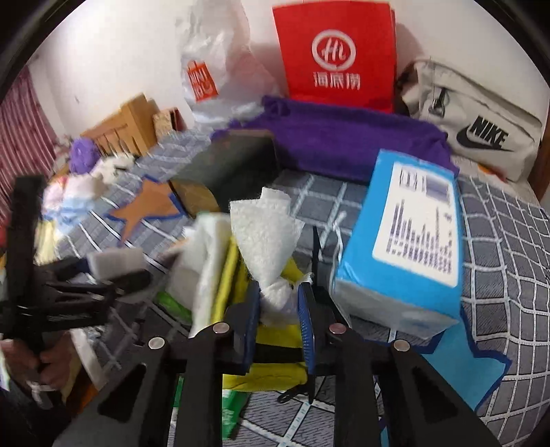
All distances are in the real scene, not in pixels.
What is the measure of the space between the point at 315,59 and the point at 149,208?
40.3 cm

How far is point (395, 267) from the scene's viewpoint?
0.11m

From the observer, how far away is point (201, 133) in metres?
0.43

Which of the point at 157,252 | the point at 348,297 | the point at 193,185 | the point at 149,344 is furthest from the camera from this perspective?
the point at 157,252

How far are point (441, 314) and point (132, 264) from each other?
231 millimetres

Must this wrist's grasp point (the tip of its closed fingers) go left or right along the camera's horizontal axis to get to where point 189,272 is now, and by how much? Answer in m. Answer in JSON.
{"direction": "left", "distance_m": 0.063}

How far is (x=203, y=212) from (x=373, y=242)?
0.588 ft

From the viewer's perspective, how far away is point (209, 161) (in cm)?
21.2

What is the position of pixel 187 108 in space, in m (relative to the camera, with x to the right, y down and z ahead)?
(-0.363, -0.495, 0.668)

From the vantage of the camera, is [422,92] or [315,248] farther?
[422,92]

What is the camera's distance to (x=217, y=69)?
1.037ft

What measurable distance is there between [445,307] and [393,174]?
12.1cm

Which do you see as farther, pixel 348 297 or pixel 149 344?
pixel 348 297

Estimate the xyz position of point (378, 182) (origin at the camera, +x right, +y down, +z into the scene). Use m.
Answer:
(0.084, -0.044, 0.162)

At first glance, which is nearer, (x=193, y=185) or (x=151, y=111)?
(x=193, y=185)

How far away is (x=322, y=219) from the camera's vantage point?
218mm

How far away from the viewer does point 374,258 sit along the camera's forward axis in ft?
0.39

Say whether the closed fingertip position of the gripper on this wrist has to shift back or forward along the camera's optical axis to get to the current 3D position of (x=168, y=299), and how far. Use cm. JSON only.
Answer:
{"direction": "forward", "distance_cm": 2.4}

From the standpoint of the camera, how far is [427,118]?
0.28 meters

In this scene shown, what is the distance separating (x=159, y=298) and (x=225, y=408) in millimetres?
105

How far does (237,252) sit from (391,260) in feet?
0.31

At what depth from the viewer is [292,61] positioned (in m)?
0.33

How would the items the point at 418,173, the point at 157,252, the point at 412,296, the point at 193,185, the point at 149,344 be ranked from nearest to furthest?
the point at 149,344 → the point at 412,296 → the point at 418,173 → the point at 193,185 → the point at 157,252

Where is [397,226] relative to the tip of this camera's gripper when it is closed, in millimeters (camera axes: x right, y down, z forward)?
(80, -42, 1)

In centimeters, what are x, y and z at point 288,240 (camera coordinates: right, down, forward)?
(0.5, 0.4, 11.8)

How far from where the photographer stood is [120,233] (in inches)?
10.04

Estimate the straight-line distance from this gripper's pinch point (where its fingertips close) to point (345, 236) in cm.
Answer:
10.2
